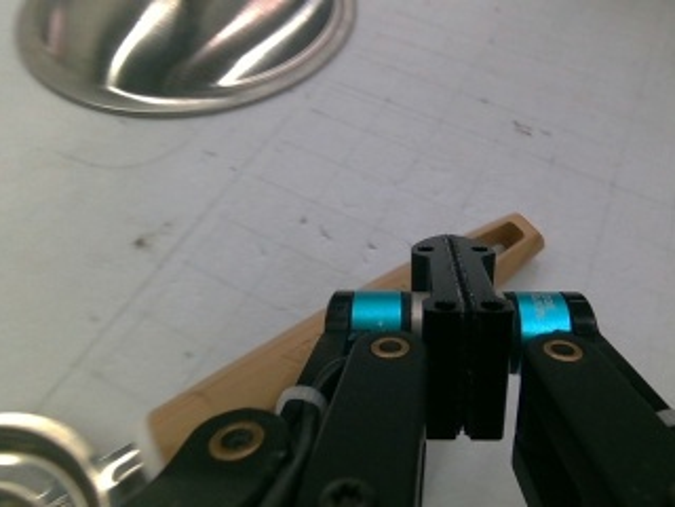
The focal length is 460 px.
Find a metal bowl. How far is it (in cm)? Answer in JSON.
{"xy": [140, 58], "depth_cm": 18.5}
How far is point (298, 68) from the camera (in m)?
0.19
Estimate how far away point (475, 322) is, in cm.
7.4
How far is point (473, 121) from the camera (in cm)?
18.6
